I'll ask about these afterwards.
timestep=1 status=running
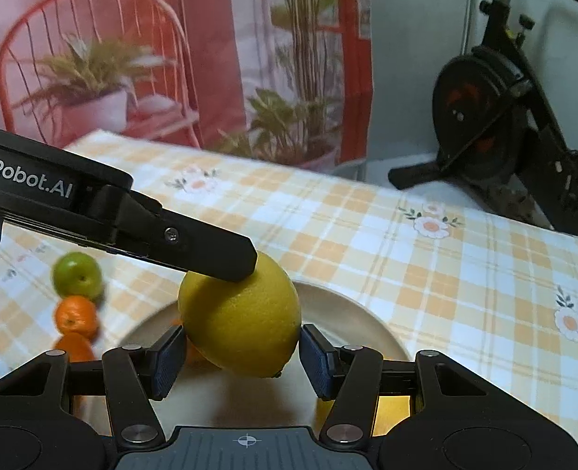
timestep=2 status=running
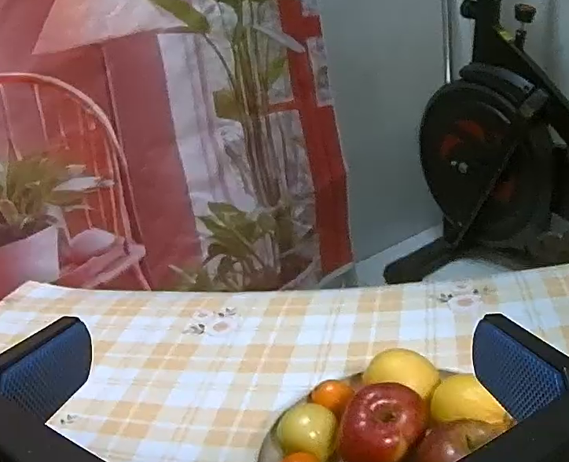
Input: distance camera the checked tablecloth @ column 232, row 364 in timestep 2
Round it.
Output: The range from the camera to the checked tablecloth @ column 232, row 364 in timestep 2 is 57 centimeters.
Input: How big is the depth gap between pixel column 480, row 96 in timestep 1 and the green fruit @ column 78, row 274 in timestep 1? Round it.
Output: Pixel column 480, row 96 in timestep 1 is farther from the camera than the green fruit @ column 78, row 274 in timestep 1 by 73 centimeters.
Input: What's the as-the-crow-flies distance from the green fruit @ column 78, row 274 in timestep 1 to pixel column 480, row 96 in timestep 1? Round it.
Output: Going straight from the green fruit @ column 78, row 274 in timestep 1 to pixel column 480, row 96 in timestep 1 covers 120 centimeters.
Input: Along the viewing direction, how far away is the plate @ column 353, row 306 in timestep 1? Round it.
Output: The camera sees the plate @ column 353, row 306 in timestep 1 at a depth of 22 centimeters.
